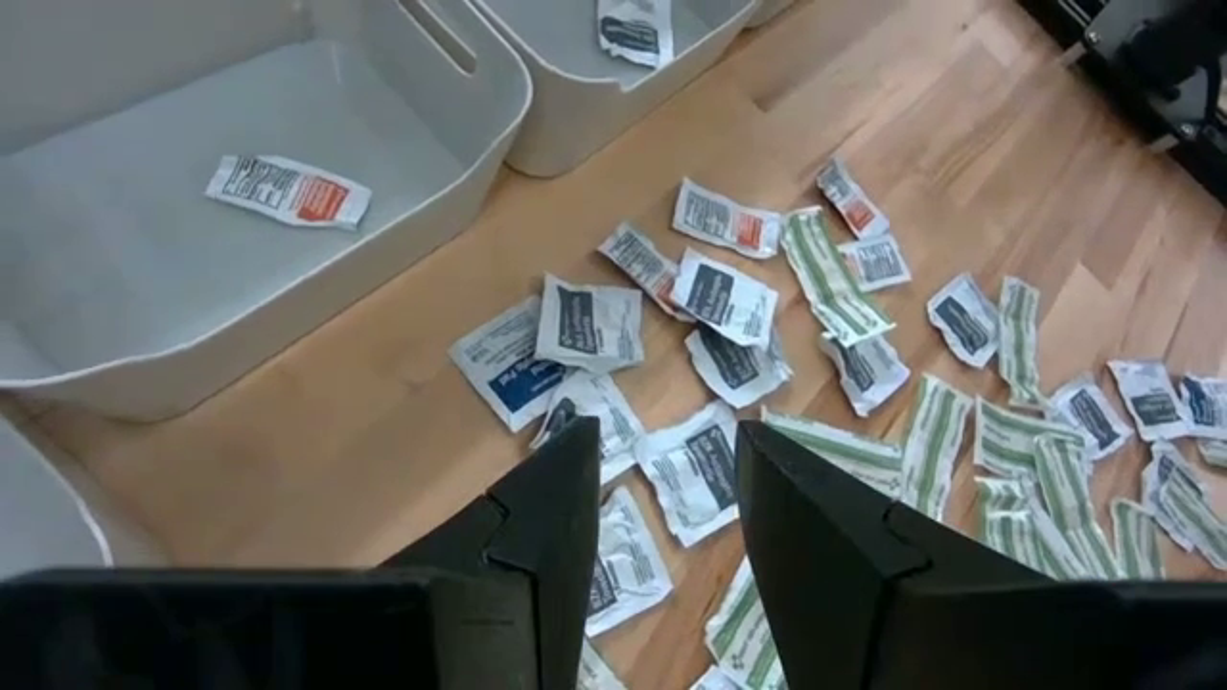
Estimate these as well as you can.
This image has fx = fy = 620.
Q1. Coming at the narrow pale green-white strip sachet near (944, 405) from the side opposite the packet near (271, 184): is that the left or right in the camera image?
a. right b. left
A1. a.

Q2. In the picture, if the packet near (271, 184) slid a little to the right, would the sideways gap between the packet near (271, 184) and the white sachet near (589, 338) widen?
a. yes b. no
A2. b.

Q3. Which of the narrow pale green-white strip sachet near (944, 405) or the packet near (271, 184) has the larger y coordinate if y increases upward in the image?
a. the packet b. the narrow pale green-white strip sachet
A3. a.

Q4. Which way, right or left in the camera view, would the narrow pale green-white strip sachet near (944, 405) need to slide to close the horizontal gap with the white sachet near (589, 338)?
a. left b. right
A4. a.

